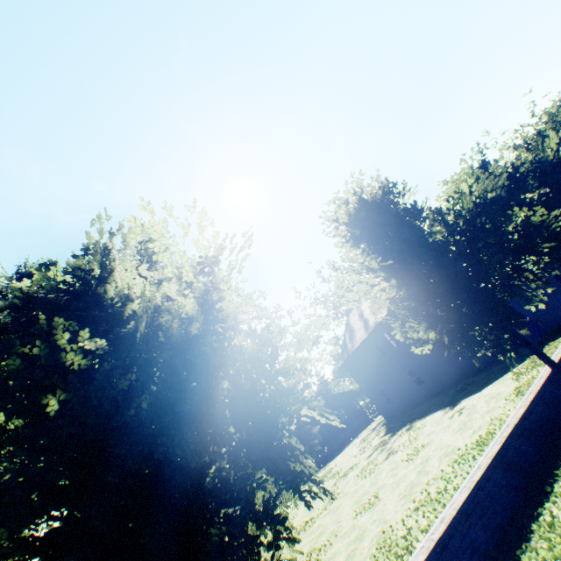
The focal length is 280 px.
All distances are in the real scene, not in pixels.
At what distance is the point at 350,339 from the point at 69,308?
30407 mm

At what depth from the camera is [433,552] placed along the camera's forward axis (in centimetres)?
479

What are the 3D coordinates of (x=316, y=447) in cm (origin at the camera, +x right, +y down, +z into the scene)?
(35, 162, 273)

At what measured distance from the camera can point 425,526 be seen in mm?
7105

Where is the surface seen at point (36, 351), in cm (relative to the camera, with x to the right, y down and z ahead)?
(-198, 58, 228)

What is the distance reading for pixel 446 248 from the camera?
6.14 m

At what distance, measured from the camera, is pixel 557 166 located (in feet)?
27.7

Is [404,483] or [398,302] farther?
[404,483]

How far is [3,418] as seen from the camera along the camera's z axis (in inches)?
147

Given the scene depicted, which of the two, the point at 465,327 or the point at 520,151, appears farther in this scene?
the point at 520,151

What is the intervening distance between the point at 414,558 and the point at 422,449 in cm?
932

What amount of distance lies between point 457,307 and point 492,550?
438 cm

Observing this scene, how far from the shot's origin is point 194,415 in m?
2.72

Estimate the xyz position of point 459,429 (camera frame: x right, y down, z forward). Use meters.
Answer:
(7.44, 6.20, 11.64)

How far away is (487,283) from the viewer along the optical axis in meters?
5.87

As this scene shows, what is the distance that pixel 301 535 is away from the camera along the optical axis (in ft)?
46.3

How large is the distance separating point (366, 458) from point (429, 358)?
8.91 meters

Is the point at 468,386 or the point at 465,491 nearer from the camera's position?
the point at 465,491

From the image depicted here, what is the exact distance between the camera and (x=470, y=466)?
8.28 metres

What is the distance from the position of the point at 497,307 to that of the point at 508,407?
6998mm

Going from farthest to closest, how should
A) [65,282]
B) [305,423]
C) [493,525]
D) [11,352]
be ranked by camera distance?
[305,423] > [493,525] > [65,282] > [11,352]

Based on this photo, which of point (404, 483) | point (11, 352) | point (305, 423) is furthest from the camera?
point (305, 423)

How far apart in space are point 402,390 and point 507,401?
16.0 metres
